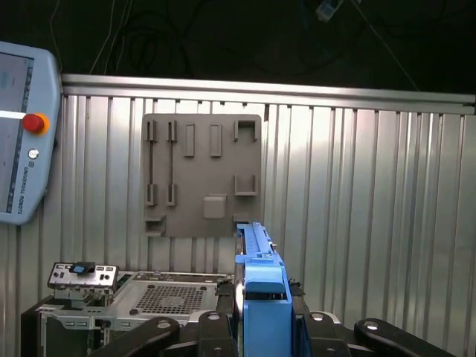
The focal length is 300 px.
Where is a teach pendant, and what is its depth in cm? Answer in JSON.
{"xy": [18, 141], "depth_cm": 48.6}
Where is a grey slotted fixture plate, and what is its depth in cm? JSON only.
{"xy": [204, 149], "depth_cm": 51.6}
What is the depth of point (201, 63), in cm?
134.6
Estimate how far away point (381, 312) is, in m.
0.542
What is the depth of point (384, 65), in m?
1.365
